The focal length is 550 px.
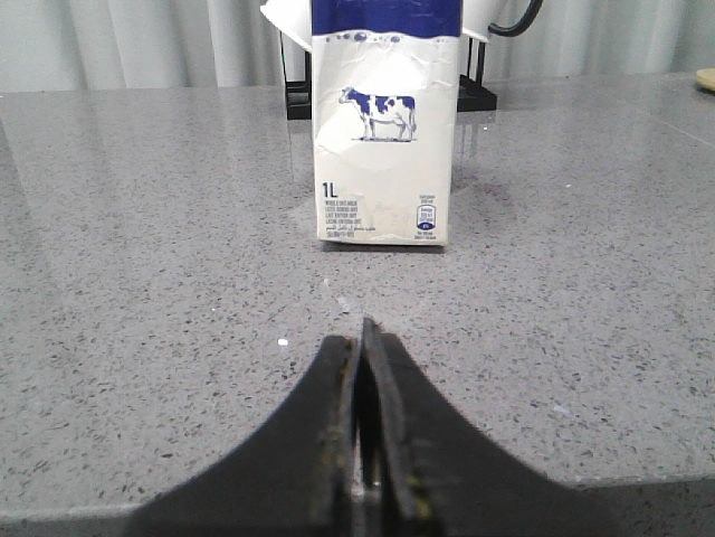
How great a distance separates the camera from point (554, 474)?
0.17 metres

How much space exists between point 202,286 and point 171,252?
0.05 m

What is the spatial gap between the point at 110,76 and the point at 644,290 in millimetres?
688

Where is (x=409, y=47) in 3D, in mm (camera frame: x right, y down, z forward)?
(24, -93, 262)

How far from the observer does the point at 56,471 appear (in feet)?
0.59

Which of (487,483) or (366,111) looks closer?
(487,483)

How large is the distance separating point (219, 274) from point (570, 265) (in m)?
0.19

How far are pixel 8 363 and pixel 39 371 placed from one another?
17 millimetres

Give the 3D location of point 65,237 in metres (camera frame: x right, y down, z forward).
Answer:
(-0.178, -0.004, 0.335)

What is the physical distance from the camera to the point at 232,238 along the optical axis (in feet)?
1.08

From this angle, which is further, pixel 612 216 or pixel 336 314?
pixel 612 216

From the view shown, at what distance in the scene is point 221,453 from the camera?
7.24 inches

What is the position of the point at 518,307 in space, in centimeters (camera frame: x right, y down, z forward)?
(7.5, 3.0, 25.8)

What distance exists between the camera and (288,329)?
0.25 meters

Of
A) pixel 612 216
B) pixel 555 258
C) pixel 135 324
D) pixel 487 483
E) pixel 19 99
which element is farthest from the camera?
pixel 19 99

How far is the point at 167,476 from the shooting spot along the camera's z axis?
0.583 ft

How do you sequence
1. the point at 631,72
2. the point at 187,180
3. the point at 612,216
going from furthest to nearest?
the point at 631,72 > the point at 187,180 > the point at 612,216

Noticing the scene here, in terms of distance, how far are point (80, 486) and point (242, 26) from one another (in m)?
0.64

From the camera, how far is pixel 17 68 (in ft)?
2.31

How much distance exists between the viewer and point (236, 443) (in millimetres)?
187

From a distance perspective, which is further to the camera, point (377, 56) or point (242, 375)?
point (377, 56)

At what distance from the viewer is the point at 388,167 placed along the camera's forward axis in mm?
286

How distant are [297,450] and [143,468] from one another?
0.439ft
